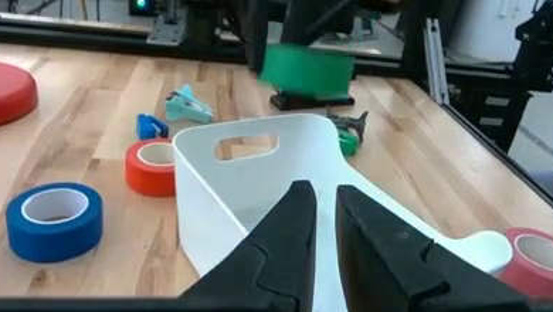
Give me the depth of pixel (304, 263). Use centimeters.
7.0 centimeters.

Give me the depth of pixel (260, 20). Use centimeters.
26.4 centimeters.

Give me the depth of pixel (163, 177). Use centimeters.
37.8 centimeters.

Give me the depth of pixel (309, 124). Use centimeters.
35.6 centimeters.

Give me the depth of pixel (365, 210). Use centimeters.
9.0 centimeters.

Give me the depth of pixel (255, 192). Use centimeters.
35.3 centimeters.

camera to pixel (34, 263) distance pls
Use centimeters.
It's 30.8 centimeters away.

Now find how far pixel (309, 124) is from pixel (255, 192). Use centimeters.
Somewhere around 6.7 centimeters.

